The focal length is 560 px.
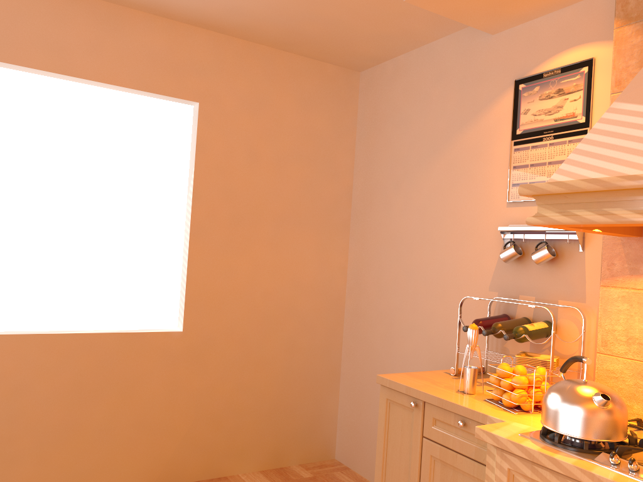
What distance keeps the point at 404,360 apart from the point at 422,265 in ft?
1.90

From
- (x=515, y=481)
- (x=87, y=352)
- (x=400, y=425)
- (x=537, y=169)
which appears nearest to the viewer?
(x=515, y=481)

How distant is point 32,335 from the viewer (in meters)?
2.87

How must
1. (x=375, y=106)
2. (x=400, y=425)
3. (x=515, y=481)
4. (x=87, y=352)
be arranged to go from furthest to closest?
(x=375, y=106), (x=87, y=352), (x=400, y=425), (x=515, y=481)

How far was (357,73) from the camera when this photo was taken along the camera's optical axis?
12.8 feet

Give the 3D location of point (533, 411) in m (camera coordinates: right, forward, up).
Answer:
(0.78, 2.06, -0.63)

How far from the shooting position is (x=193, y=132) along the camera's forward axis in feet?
11.0

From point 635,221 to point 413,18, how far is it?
74.7 inches

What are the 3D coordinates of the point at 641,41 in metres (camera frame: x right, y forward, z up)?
(1.19, 2.07, 0.74)

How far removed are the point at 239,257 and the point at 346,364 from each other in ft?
3.50

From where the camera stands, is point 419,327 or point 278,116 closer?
point 419,327

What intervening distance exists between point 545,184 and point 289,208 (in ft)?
6.90

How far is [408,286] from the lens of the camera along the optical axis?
3.32m

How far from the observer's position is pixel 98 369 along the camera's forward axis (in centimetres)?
304

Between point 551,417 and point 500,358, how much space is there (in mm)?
1035

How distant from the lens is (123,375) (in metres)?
3.10

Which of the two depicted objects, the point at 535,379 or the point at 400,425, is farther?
the point at 400,425

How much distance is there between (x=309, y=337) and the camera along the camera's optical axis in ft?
12.2

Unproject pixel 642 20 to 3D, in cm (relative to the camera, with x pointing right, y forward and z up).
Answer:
(120, 207, 82)

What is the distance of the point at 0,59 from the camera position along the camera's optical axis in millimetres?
2774

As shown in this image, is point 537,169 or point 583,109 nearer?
point 583,109

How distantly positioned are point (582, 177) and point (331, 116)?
91.0 inches

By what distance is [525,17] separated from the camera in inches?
105
